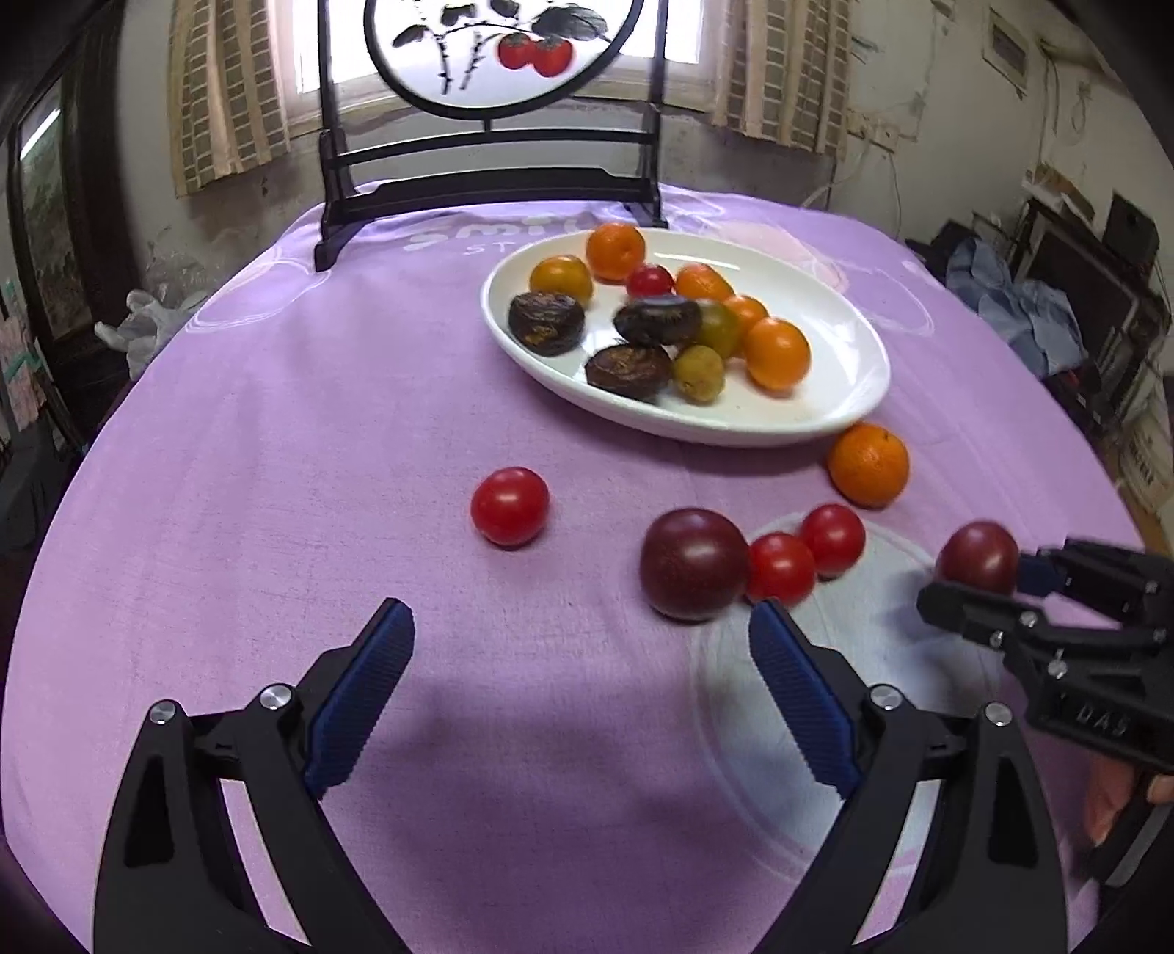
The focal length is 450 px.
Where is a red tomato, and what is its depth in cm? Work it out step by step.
Pixel: (511, 501)
Edges: (470, 507), (549, 507)
Span in pixels = 549 - 470 = 79 px
True span ~ 2.9 cm
Distance from the camera = focal length * true span / span in pixels = 450 * 2.9 / 79 = 16.5 cm
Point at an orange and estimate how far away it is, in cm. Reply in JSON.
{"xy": [870, 459], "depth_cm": 17.8}
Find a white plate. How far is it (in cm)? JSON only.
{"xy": [845, 382], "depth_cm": 23.7}
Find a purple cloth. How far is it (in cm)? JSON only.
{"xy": [287, 475], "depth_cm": 18.6}
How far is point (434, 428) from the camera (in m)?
0.211
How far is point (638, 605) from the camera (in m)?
0.159
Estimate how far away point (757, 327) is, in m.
0.218
